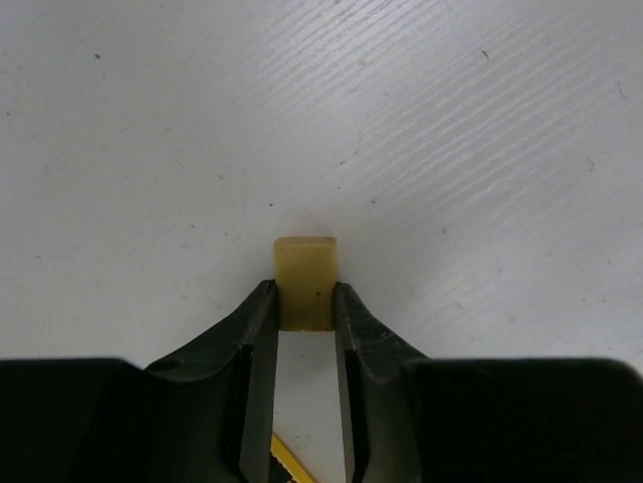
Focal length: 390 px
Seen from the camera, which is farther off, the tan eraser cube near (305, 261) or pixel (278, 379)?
pixel (278, 379)
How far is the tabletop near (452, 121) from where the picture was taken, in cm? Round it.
13 cm
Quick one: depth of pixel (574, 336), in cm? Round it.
15 cm
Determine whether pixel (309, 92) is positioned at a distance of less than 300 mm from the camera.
yes
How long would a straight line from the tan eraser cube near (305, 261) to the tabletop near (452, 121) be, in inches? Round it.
3 in
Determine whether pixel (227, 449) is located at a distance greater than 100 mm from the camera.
no
